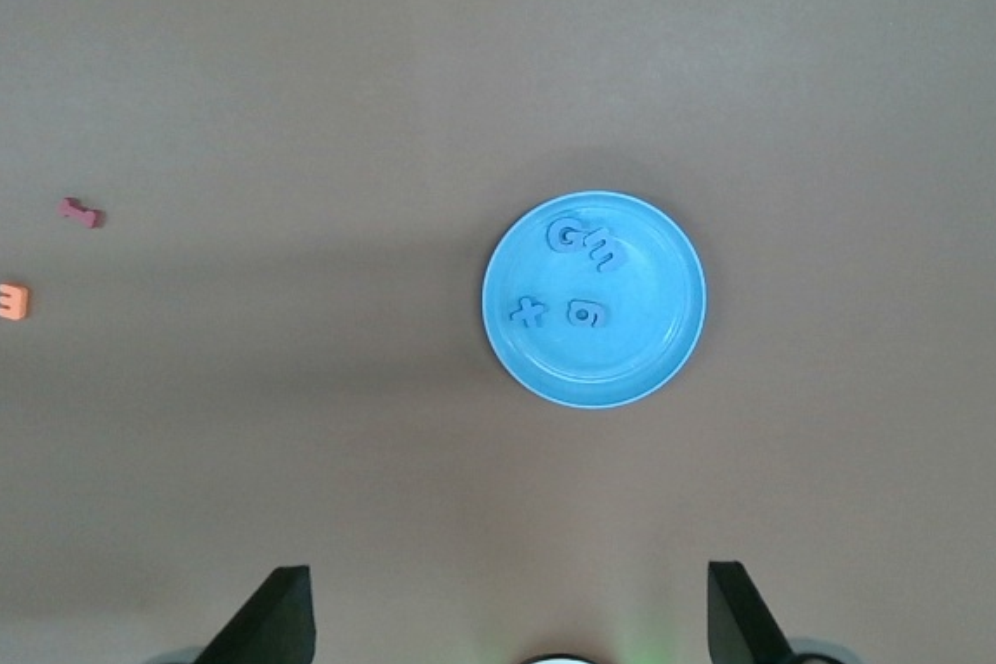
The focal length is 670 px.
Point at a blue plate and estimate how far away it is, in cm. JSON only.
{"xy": [594, 300], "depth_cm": 61.6}
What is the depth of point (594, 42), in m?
0.557
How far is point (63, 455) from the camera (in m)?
0.666
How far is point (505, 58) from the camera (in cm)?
56.1
